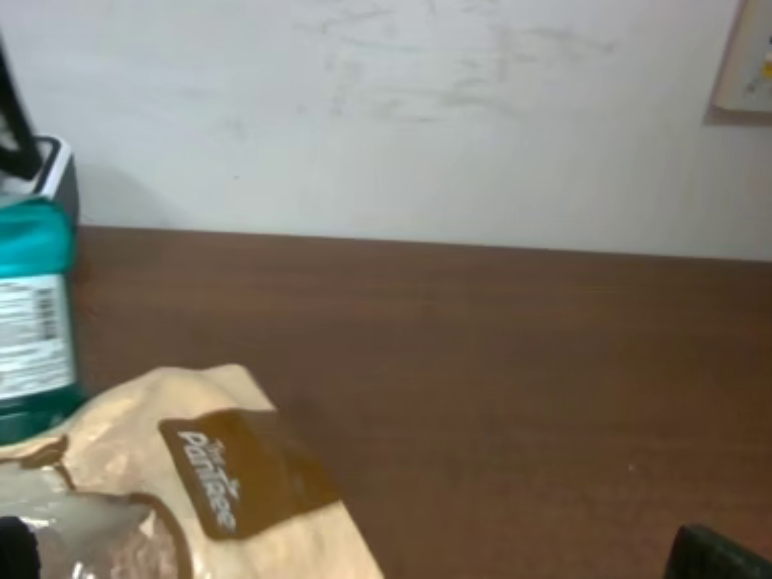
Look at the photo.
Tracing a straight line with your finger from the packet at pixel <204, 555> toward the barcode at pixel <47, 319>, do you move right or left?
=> left
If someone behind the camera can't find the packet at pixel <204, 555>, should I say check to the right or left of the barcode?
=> right
